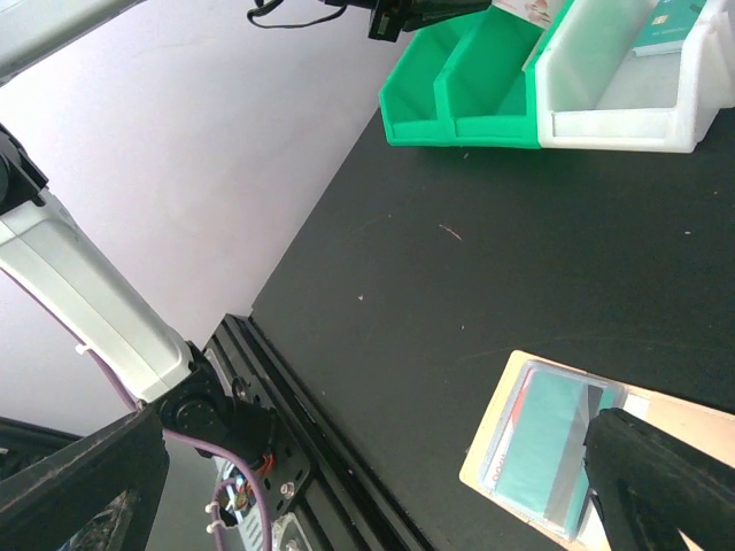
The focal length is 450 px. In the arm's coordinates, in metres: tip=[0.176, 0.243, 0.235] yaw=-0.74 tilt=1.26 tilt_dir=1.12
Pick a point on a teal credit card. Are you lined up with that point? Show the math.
Teal credit card: pixel (664, 33)
Where the gripper would land, going straight down: below the image
Offset right in the image ≈ 0.137 m
Offset up in the image ≈ 0.360 m
Image right, in the arm's axes = (cos(yaw), sin(yaw)) = (cos(-0.74), sin(-0.74)) = (0.738, -0.674)
Image up, in the arm's axes = (-sin(yaw), cos(yaw)) = (0.674, 0.738)
Move = offset right * image right + offset up * image up = 0.137 * (0.738, -0.674) + 0.360 * (0.674, 0.738) = (0.344, 0.173) m
Target = tip + move = (0.176, 0.243) + (0.344, 0.173) = (0.520, 0.416) m
Distance to move = sqrt(0.344^2 + 0.173^2) = 0.385 m
Lined up (within 0.02 m)? 0.385 >= 0.02, so no
